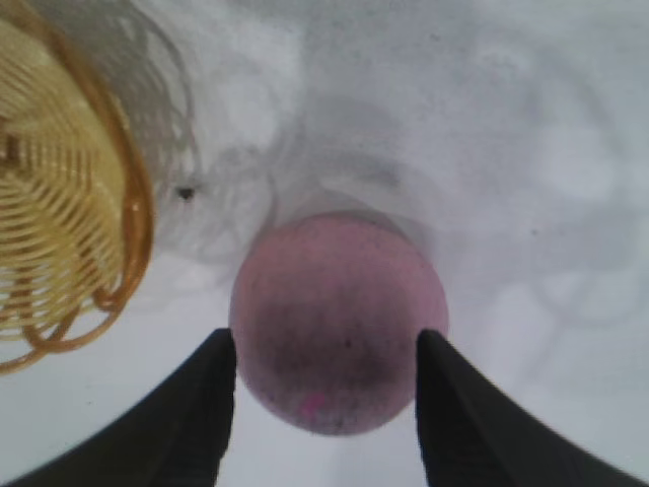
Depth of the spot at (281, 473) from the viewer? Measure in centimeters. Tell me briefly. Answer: From where the picture was taken, the spot at (281, 473) is about 20.3 cm away.
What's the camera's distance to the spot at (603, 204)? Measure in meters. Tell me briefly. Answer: Relative to the camera, the spot at (603, 204) sits at a depth of 0.148 m.
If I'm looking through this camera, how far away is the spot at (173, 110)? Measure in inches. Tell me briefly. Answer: The camera is separated from the spot at (173, 110) by 5.7 in.
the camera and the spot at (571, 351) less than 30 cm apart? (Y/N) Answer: Y
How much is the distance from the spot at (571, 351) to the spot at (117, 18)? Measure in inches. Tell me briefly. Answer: Straight-line distance, the spot at (571, 351) to the spot at (117, 18): 6.6 in.
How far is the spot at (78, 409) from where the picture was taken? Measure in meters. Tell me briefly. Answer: In camera coordinates, the spot at (78, 409) has a depth of 0.193 m.
